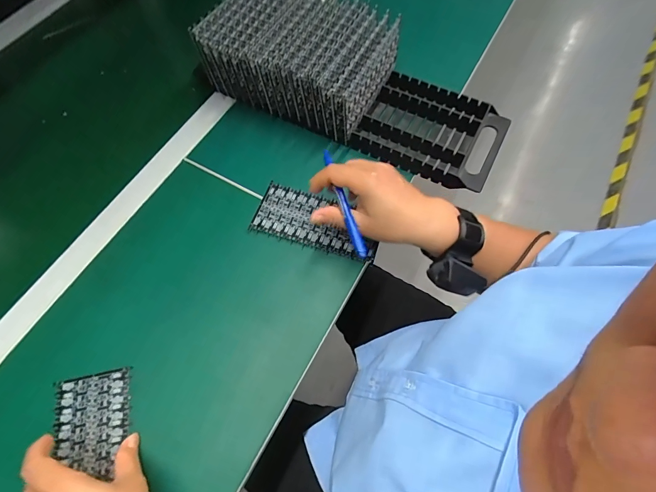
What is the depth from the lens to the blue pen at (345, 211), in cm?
37.6
